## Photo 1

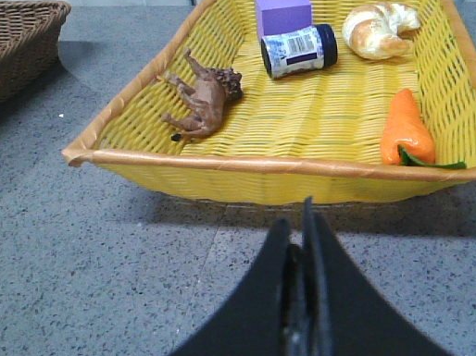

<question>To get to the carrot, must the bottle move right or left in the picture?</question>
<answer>right</answer>
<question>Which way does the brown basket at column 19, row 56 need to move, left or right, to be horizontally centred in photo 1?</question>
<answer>right</answer>
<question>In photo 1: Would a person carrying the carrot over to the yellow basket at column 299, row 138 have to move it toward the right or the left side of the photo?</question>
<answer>left</answer>
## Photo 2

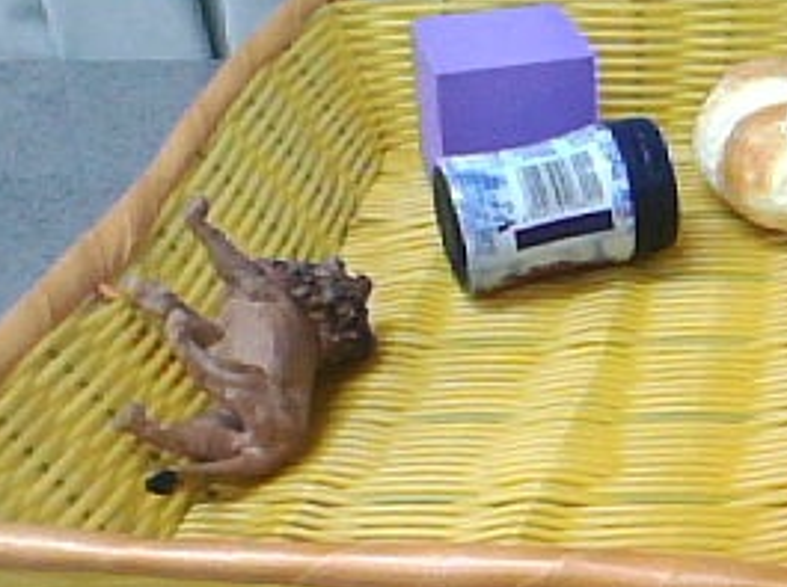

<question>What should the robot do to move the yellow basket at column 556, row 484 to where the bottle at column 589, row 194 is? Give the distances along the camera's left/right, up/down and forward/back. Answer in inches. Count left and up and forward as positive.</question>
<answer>(-0.5, +3.8, +3.1)</answer>
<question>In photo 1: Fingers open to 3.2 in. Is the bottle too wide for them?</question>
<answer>no</answer>
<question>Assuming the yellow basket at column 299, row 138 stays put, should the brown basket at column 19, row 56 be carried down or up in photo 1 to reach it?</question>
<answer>down</answer>
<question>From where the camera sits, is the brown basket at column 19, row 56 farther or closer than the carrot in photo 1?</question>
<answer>farther</answer>
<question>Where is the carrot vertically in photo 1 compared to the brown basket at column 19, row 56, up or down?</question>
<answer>down</answer>
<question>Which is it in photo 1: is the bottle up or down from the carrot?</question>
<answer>up</answer>
